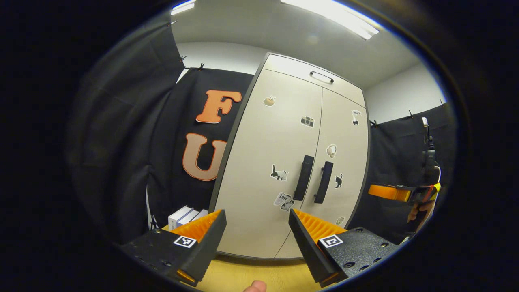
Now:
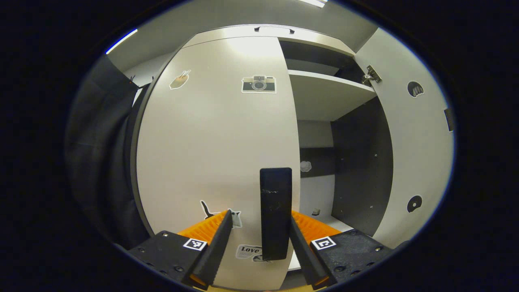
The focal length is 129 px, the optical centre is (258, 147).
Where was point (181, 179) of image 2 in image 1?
[265, 152]
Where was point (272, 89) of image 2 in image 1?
[312, 126]
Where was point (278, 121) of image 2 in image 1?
[310, 139]
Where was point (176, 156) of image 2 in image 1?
[265, 141]
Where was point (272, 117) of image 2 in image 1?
[309, 137]
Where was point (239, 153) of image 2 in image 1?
[294, 147]
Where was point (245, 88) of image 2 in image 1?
[301, 121]
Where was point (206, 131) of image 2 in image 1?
[283, 135]
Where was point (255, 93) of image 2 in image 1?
[305, 125]
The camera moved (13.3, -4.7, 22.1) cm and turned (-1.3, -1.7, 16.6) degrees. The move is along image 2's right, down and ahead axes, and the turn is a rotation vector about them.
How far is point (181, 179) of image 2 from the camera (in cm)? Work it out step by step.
Same point in image 1: (265, 152)
Lens distortion: too large to triangulate
Estimated depth ≈ 14.3 cm
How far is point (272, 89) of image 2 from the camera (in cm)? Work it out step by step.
Same point in image 1: (312, 126)
Lens distortion: too large to triangulate
Estimated depth ≈ 16.2 cm
